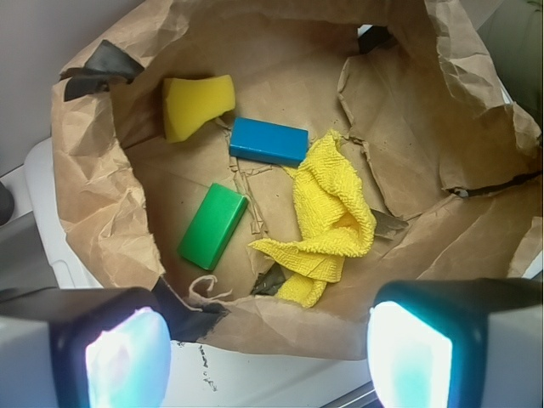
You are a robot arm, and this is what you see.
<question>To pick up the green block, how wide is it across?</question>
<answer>32 millimetres</answer>
